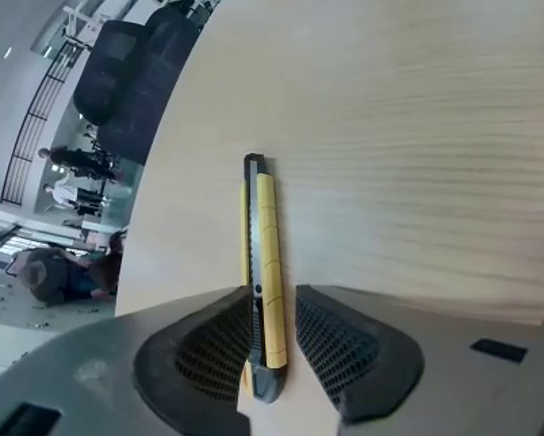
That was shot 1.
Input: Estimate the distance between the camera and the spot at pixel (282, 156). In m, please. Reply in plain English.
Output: Relative to the camera, the spot at pixel (282, 156) sits at a depth of 0.157 m.
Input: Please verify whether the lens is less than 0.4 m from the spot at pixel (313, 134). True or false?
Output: True
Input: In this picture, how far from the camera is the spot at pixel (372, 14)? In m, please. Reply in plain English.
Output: The spot at pixel (372, 14) appears at a camera distance of 0.116 m.
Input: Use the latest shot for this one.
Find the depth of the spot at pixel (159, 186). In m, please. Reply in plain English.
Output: In camera coordinates, the spot at pixel (159, 186) has a depth of 0.322 m.
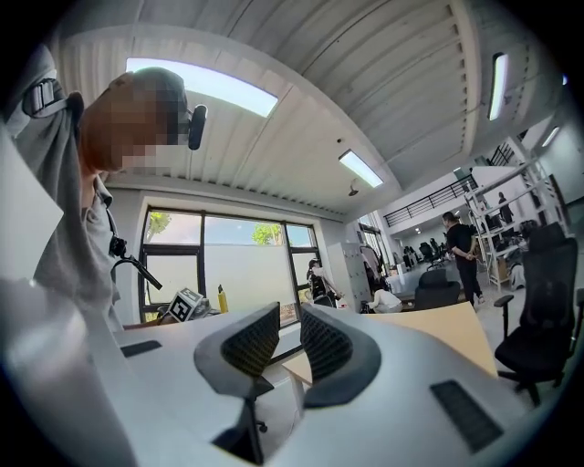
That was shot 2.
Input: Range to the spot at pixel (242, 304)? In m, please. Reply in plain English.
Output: The estimated depth of the spot at pixel (242, 304) from the camera is 2.125 m.
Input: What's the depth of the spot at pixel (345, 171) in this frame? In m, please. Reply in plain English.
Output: Along the camera's viewing axis, the spot at pixel (345, 171) is 2.310 m out.
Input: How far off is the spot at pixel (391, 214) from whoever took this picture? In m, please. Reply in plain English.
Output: The spot at pixel (391, 214) appears at a camera distance of 5.457 m.
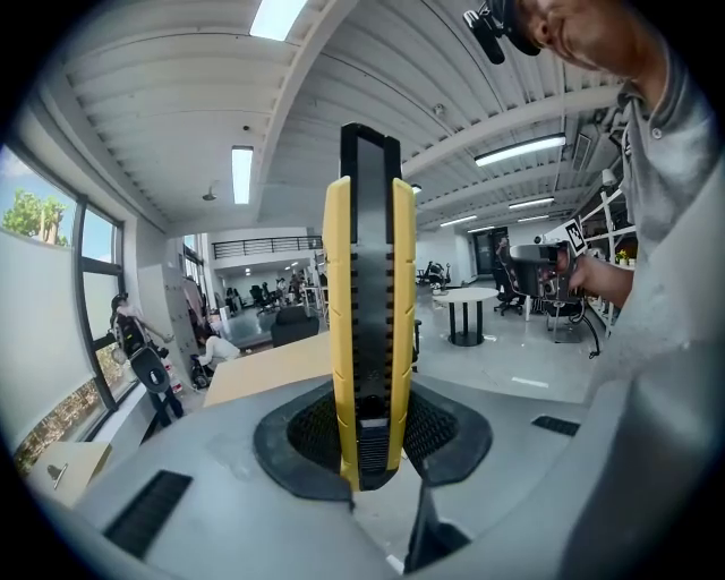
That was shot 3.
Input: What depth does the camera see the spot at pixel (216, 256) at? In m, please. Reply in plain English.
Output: The picture puts the spot at pixel (216, 256) at a depth of 5.802 m.
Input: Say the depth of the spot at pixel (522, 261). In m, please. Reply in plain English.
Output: The picture puts the spot at pixel (522, 261) at a depth of 0.224 m.
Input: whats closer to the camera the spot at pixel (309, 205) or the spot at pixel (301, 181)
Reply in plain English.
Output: Of the spot at pixel (301, 181) and the spot at pixel (309, 205), the one nearer the lens is the spot at pixel (301, 181).
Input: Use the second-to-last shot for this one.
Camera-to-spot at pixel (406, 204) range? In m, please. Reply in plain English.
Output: The camera is separated from the spot at pixel (406, 204) by 4.846 m.
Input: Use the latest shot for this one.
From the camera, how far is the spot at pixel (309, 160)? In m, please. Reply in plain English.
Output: The spot at pixel (309, 160) sits 1.961 m from the camera.
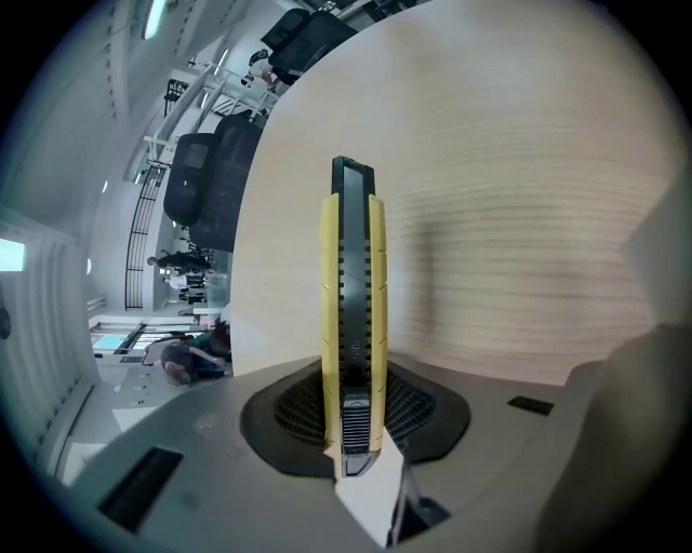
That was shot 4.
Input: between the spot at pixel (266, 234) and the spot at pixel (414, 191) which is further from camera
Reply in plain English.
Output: Of the spot at pixel (266, 234) and the spot at pixel (414, 191), the more distant from the viewpoint is the spot at pixel (266, 234).
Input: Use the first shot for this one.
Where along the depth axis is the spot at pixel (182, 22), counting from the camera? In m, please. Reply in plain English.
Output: Judging by eye, the spot at pixel (182, 22) is 0.423 m from the camera.
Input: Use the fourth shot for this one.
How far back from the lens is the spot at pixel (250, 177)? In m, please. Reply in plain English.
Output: The spot at pixel (250, 177) appears at a camera distance of 0.356 m.
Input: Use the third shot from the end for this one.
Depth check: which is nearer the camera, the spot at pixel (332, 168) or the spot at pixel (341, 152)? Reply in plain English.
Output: For the spot at pixel (332, 168) versus the spot at pixel (341, 152), closer to the camera is the spot at pixel (341, 152).
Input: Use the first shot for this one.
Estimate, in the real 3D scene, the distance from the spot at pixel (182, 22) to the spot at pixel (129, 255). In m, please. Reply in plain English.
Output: The distance from the spot at pixel (182, 22) to the spot at pixel (129, 255) is 0.668 m.
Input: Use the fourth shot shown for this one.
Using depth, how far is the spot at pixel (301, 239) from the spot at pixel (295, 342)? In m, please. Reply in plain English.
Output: The spot at pixel (301, 239) and the spot at pixel (295, 342) are 0.140 m apart.
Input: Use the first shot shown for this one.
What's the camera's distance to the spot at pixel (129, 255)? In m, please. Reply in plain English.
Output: From where the picture was taken, the spot at pixel (129, 255) is about 0.383 m away.
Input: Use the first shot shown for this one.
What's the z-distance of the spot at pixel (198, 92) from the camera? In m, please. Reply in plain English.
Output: The spot at pixel (198, 92) appears at a camera distance of 0.296 m.
